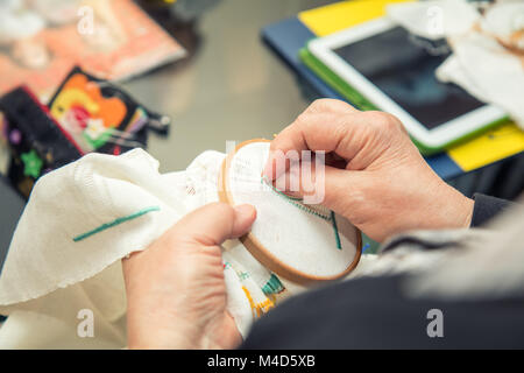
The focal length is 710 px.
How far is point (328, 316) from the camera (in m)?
0.441
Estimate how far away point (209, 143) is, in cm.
73.3
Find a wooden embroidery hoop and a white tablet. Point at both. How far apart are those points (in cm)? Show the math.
Wooden embroidery hoop: pixel (261, 248), depth ≈ 55.4 cm
White tablet: pixel (403, 83), depth ≈ 77.1 cm
Difference across the image ≈ 22.2 cm
Depth difference = 77.1 - 55.4 = 21.7 cm
Distance = √(difference across the image² + depth difference²) = √(22.2² + 21.7²) = 31.0 cm
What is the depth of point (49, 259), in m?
0.570
